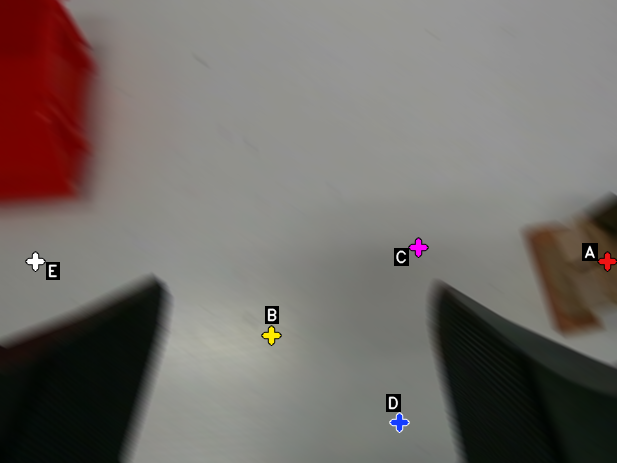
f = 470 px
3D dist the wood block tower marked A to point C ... 141 mm
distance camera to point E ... 390 mm
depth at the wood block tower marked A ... 305 mm
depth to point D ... 350 mm
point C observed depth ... 398 mm
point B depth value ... 371 mm
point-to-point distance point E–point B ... 210 mm
